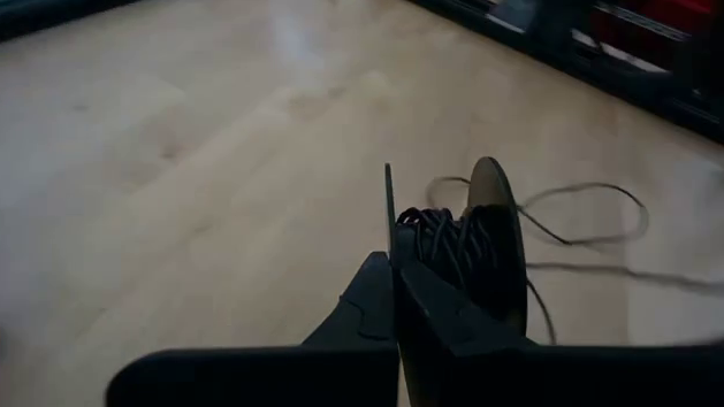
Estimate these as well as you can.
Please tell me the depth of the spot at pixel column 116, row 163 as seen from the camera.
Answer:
approx. 22.5 centimeters
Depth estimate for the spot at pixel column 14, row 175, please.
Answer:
approx. 20.4 centimeters
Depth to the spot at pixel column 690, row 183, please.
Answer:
approx. 37.4 centimeters
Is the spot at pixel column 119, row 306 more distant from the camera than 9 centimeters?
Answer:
yes
